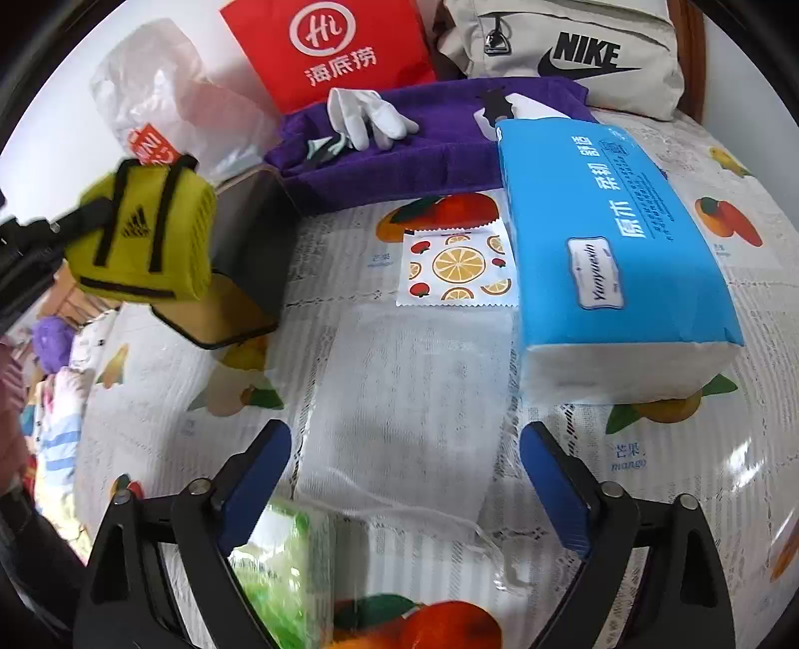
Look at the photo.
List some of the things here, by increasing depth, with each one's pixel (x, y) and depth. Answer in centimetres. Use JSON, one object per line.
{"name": "blue tissue pack", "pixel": [624, 299], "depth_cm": 7.4}
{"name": "purple cloth bin", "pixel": [449, 154], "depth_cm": 17.8}
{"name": "white glove", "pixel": [349, 111], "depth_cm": 22.0}

